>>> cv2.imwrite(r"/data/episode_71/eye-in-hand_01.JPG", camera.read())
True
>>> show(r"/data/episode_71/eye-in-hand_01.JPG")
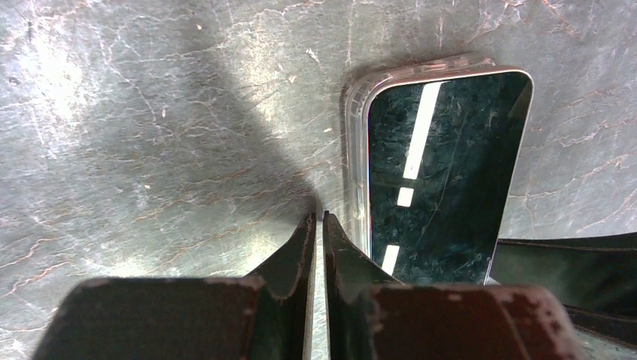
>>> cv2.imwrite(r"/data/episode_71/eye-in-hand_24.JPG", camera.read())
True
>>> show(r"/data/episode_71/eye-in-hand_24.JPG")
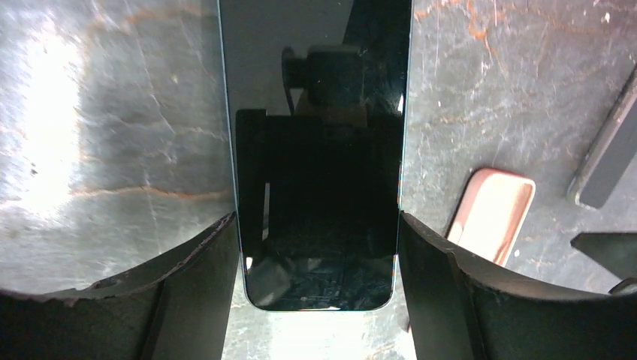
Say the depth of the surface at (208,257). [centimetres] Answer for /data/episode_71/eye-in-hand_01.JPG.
about 13.8 cm
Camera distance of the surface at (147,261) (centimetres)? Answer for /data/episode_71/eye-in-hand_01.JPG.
about 12.7 cm
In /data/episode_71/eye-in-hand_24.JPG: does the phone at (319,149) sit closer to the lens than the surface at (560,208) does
yep
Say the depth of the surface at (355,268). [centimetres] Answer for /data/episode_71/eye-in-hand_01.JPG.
about 8.5 cm
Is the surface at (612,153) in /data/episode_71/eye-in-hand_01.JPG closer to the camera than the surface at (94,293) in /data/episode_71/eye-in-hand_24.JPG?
nope
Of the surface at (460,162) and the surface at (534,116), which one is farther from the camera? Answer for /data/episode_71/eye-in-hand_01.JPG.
the surface at (534,116)
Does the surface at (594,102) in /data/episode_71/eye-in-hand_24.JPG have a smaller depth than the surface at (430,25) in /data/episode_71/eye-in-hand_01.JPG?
nope
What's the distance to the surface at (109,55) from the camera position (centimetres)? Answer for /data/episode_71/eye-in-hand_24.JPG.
about 11.2 cm
